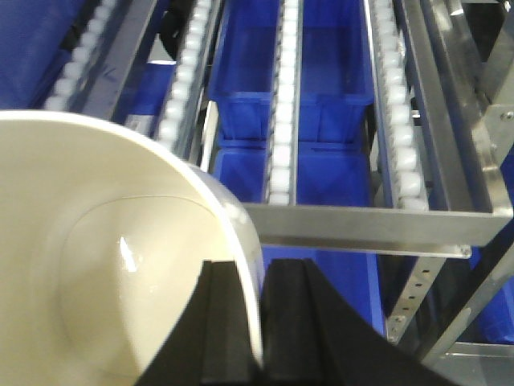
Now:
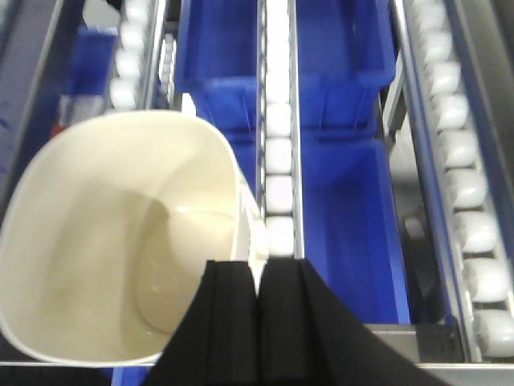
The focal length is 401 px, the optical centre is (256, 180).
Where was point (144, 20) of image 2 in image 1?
[199, 35]
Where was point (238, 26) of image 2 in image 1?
[256, 62]
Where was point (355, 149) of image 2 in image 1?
[343, 160]
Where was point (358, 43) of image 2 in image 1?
[350, 80]
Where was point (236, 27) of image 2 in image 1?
[254, 62]
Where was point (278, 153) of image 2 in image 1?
[283, 117]
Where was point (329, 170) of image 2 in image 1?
[322, 177]
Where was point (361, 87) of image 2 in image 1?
[348, 106]
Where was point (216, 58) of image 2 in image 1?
[237, 83]
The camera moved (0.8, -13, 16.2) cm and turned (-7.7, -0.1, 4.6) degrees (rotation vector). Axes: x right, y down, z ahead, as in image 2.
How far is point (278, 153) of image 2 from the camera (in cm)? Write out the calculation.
In image 1: (283, 117)
Lens distortion: small
With the camera's turn undone = (283, 117) rotated by (7.7, 0.1, -4.6) degrees = (277, 58)
Disparity in y = 58 - 153 = -95 px
Pixels from centre = 58 - 180 = -122 px
Depth = (focal length * move down - pixels from centre * move ahead) / disparity = (401 * (-13) - (-122) * 16.2) / (-95) = (-5213 - (-1976.4)) / (-95) = -3236.6 / (-95) = 34.1 cm
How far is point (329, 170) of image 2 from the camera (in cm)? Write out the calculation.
In image 1: (322, 177)
Lens distortion: small
With the camera's turn undone = (322, 177) rotated by (7.7, 0.1, -4.6) degrees = (321, 117)
Disparity in y = 117 - 170 = -53 px
Pixels from centre = 117 - 180 = -63 px
Depth = (focal length * move down - pixels from centre * move ahead) / disparity = (401 * (-13) - (-63) * 16.2) / (-53) = (-5213 - (-1020.6)) / (-53) = -4192.4 / (-53) = 79.1 cm
